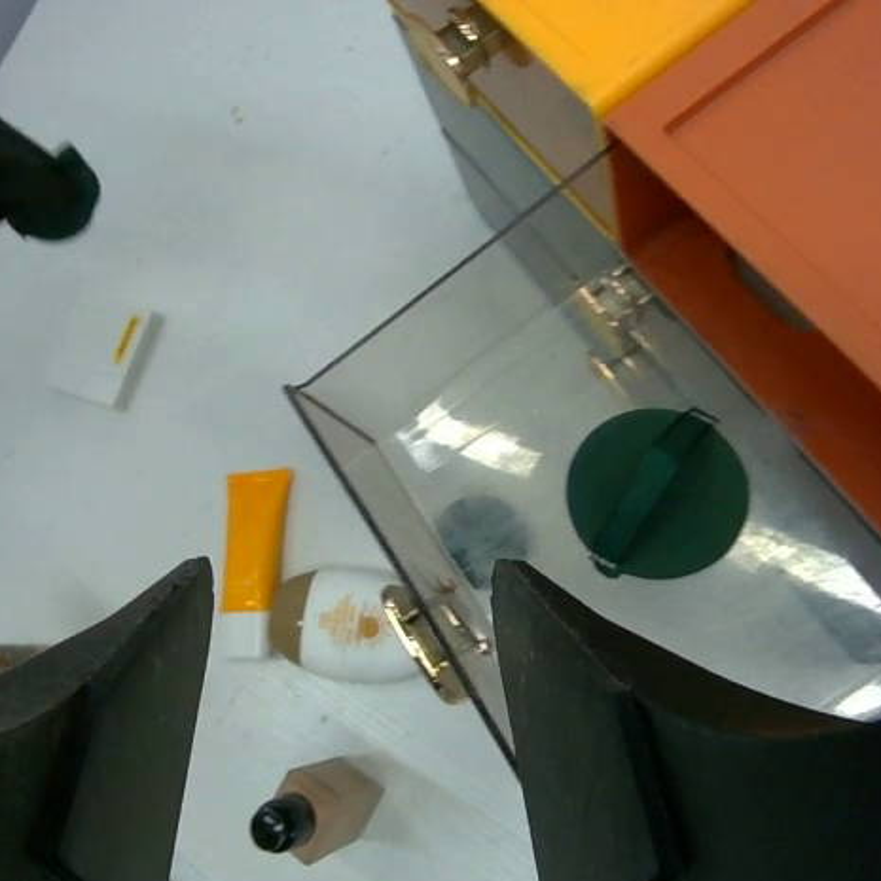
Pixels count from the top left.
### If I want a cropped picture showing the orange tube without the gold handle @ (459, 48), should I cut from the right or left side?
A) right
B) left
A)

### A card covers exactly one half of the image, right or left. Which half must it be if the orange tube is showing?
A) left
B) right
B)

